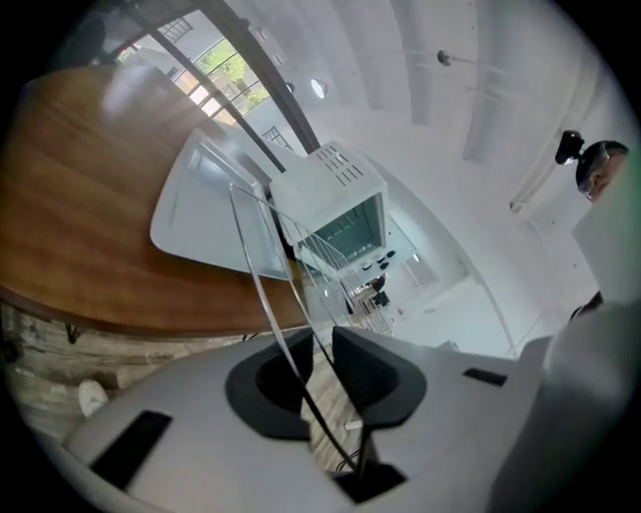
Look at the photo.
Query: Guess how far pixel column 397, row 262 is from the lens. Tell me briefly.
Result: Pixel column 397, row 262 has a depth from the camera of 141.6 inches.
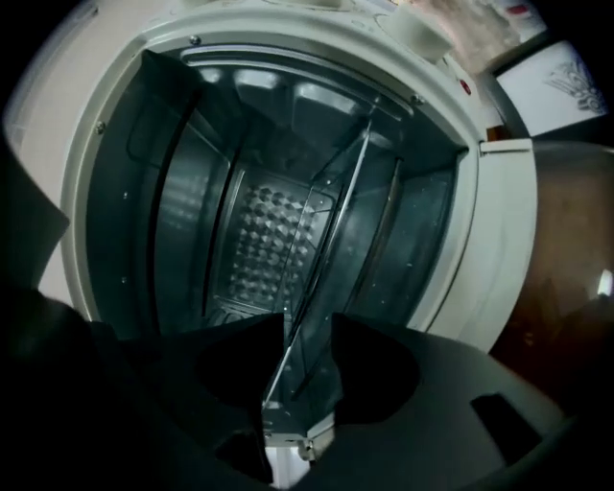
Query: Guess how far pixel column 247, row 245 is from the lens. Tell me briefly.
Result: Pixel column 247, row 245 has a depth from the camera of 11.2 inches.
